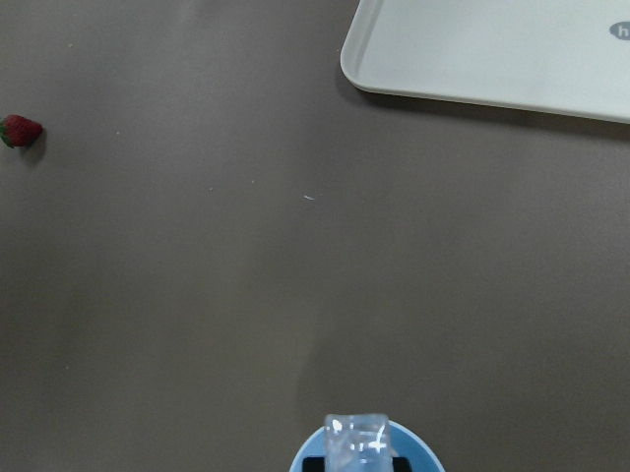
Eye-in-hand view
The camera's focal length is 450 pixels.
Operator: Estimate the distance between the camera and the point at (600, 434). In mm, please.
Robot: 250 mm from the camera.
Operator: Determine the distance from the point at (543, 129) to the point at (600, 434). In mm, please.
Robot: Around 195 mm, point to point.
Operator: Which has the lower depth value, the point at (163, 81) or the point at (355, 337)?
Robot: The point at (355, 337).
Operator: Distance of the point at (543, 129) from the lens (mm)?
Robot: I'd say 315 mm.
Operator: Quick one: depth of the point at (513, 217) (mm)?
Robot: That's 302 mm.
